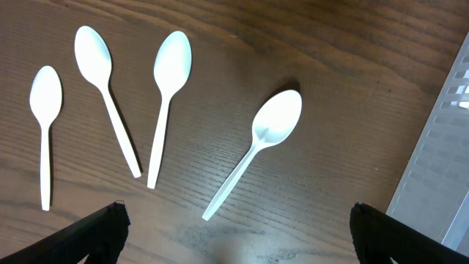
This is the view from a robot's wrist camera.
Prompt: Please tell me the depth of the white plastic spoon located at (277, 116) as seen from the camera.
A. 36.3 centimeters
B. 22.8 centimeters
Response: B

Prompt: Horizontal alignment with the white plastic spoon located at (277, 116) requires moving which way, left or right?
A. right
B. left
Response: A

